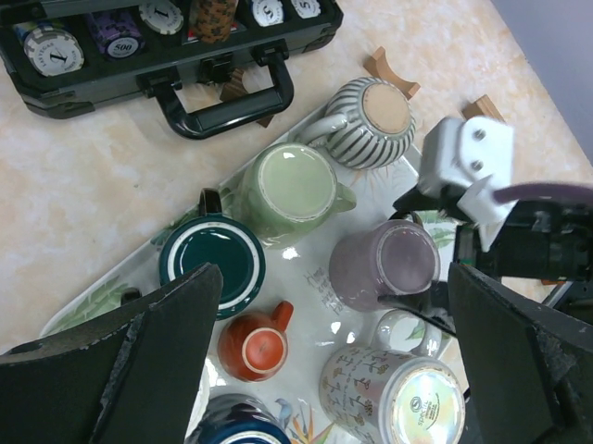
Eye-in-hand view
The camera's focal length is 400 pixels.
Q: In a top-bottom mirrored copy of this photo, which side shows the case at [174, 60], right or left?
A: left
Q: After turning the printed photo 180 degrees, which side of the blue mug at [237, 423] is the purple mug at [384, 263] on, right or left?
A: left
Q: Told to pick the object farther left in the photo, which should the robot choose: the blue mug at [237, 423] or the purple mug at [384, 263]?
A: the blue mug
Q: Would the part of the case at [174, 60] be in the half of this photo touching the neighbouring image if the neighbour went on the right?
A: no
